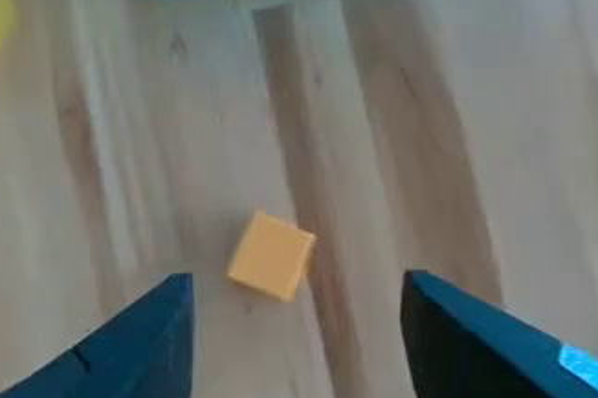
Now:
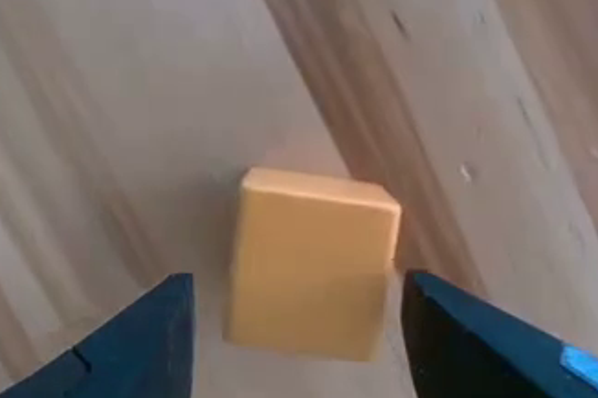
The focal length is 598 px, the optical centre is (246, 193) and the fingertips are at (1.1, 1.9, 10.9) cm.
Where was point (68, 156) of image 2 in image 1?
[169, 188]
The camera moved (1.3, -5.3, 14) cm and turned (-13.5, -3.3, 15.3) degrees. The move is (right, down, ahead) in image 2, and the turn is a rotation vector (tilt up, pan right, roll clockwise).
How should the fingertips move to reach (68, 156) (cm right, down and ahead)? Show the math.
Match in image 1: (169, 188)
Lens distortion: small
Without the rotation = (169, 188) rotated by (13.5, 3.3, -15.3) degrees = (184, 63)
Disparity in x = 184 - 68 = 116 px
Pixels from centre = 184 - 246 = -62 px
Depth = (focal length · move right - pixels from centre · move ahead) / disparity = (598 · 1.3 - (-62) · 14) / 116 = (777.4 - (-868)) / 116 = 1645.4 / 116 = 14.2 cm
Right of the camera = (x - centre x) · depth / focal length = (68 - 246) · 14.2 / 598 = -4.2 cm
Down from the camera = (y - centre y) · depth / focal length = (156 - 193) · 14.2 / 598 = -0.9 cm
From the fingertips = (right, down, depth) - fingertips = (-4.2, -0.9, 14.2) - (1.1, 1.9, 10.9) = (-5.3, -2.8, 3.3) cm
Between the fingers? no
